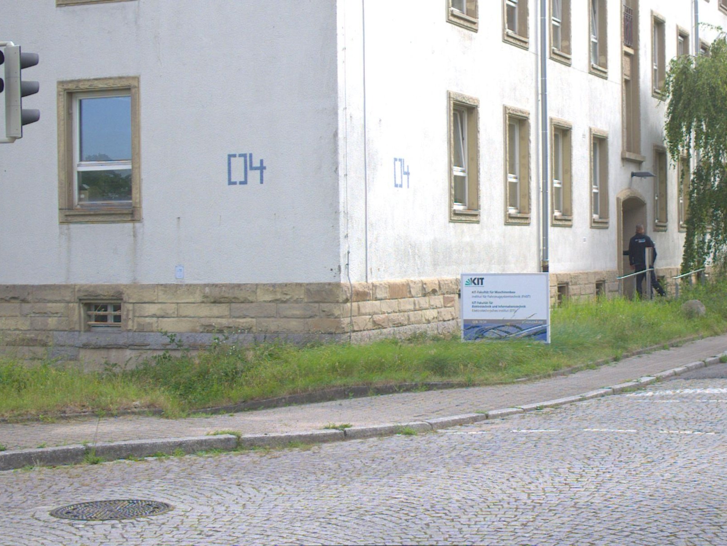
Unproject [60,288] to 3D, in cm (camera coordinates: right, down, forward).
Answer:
(-488, 25, 2516)

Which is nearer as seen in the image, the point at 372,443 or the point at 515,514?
the point at 515,514

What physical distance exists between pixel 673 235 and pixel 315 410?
25.7 meters

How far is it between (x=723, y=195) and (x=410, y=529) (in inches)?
1281

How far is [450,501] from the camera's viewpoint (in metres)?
9.87

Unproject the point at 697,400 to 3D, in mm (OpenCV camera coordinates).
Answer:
(3586, 1353, 16678)

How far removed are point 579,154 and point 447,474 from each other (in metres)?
23.1

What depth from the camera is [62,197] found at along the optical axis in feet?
82.6

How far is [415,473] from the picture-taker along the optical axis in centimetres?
1125

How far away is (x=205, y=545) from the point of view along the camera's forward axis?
851cm

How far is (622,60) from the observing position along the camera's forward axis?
36.4 m

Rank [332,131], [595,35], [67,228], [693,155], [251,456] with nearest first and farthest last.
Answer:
[251,456] < [332,131] < [67,228] < [595,35] < [693,155]

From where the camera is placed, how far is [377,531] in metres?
8.91

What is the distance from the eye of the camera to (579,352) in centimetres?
2153

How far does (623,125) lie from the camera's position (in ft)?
120

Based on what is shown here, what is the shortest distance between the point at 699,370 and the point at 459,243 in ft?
21.6

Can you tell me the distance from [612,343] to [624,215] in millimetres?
13716

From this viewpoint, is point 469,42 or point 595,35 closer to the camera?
point 469,42

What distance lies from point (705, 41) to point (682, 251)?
676 centimetres

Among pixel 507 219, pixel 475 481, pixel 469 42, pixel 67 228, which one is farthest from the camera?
pixel 507 219

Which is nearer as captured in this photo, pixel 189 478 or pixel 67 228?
pixel 189 478

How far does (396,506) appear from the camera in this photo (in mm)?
9808

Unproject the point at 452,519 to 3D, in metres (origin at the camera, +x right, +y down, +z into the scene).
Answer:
(0.52, 1.43, 9.12)
